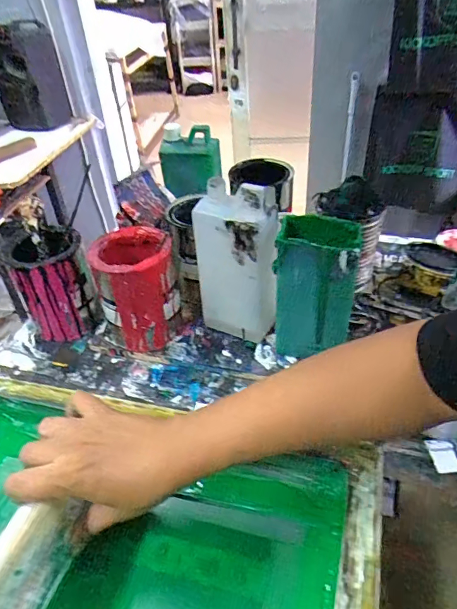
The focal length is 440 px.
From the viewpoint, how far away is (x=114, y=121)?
6.965 ft

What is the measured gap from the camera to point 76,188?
1917 mm

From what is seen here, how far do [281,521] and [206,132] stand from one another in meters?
0.550

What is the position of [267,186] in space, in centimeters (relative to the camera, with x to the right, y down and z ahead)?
(6.2, -19.0, 70.5)

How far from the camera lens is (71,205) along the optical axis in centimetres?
187.5

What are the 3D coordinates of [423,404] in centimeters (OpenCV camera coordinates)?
(15.7, 8.0, 35.3)

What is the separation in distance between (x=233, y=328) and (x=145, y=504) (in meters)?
0.319

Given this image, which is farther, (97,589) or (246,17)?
(246,17)

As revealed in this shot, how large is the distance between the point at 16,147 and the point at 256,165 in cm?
119.8

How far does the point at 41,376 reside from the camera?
2.039ft

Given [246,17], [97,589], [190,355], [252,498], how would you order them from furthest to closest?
[246,17], [190,355], [252,498], [97,589]

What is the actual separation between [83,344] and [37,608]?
36.9 cm

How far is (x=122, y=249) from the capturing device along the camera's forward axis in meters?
0.618

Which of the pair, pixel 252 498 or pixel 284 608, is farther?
pixel 252 498

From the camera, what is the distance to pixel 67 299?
628 mm

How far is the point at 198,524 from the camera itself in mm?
430

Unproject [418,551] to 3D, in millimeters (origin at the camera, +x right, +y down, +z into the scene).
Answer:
(210, 274, 484)

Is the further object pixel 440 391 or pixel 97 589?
pixel 97 589

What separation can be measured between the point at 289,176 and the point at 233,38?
3.982ft

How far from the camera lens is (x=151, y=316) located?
1.942 feet

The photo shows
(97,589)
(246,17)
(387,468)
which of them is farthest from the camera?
(246,17)

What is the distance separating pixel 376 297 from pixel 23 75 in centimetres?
162.5

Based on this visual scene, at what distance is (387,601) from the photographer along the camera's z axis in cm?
48.2
